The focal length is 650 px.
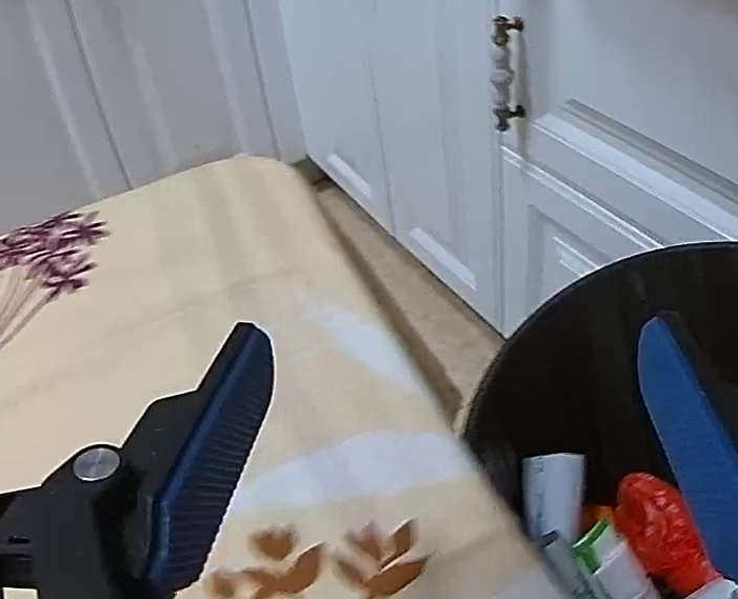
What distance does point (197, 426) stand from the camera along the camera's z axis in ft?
0.30

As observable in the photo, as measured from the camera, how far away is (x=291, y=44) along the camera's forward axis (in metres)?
1.07

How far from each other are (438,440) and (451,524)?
29mm

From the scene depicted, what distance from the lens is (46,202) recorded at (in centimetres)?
104.0

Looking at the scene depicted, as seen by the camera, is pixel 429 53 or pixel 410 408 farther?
pixel 429 53

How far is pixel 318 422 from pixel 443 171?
63.9 centimetres

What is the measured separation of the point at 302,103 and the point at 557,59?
0.72 m

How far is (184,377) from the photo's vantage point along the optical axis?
0.23 m

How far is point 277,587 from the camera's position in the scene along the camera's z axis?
0.17 meters

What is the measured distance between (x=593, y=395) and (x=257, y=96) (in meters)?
0.96

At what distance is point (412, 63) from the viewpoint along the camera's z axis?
74.1 centimetres

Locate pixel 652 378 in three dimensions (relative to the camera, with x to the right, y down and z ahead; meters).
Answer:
(0.050, 0.016, 0.109)

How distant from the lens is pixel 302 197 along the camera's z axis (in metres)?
0.29

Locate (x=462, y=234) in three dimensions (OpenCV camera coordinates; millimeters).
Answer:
(123, -85, 843)

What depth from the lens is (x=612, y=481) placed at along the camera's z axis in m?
0.35

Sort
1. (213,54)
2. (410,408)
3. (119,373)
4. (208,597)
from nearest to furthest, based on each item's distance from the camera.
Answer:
(208,597), (410,408), (119,373), (213,54)

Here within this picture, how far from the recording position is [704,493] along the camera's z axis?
8.2cm

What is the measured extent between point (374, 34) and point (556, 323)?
58.4cm

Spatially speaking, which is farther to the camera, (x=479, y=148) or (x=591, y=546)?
(x=479, y=148)

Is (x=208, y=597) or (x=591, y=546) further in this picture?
(x=591, y=546)

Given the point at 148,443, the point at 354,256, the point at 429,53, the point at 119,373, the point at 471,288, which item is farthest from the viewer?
the point at 471,288

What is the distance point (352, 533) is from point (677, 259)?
0.836ft

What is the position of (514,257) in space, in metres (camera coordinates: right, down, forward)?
(0.174, -0.049, 0.761)
